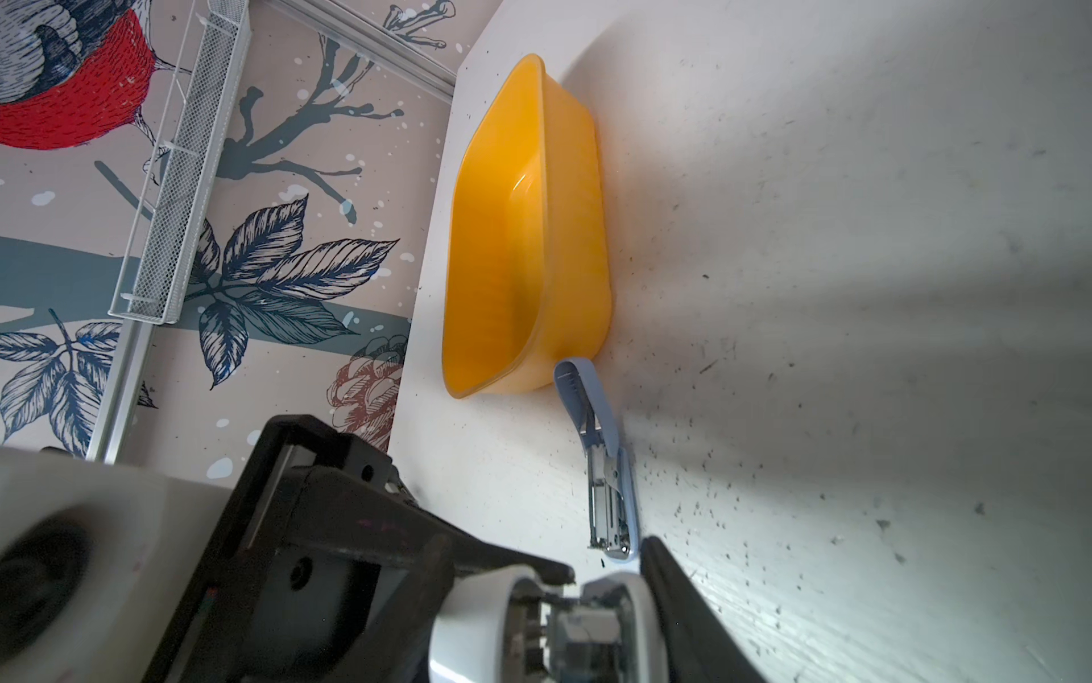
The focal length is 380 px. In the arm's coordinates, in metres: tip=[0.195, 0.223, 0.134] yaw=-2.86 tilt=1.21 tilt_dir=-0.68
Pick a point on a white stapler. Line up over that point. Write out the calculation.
White stapler: at (481, 626)
Going straight down, the gripper lands at: (787, 536)
Gap right in the picture ≈ 0.005 m, after correcting for the viewing angle (in raw pixels, the point is left of the landing spot)
Gap up in the picture ≈ -0.011 m
Picture right, in the arm's axes = (cos(yaw), sin(yaw)) = (cos(-2.86), sin(-2.86)) = (-0.961, -0.278)
Picture up, in the arm's axes = (-sin(yaw), cos(yaw)) = (0.278, -0.961)
Move = gap right × picture right + gap up × picture up = 0.005 × (-0.961, -0.278) + (-0.011) × (0.278, -0.961) = (-0.008, 0.009) m
Target = tip + move = (0.195, 0.223) + (-0.008, 0.009) = (0.187, 0.232) m
Length of the move = √((-0.008)² + 0.009²) = 0.012 m
Lined up to begin with (within 0.02 m)? 0.012 < 0.02, so yes
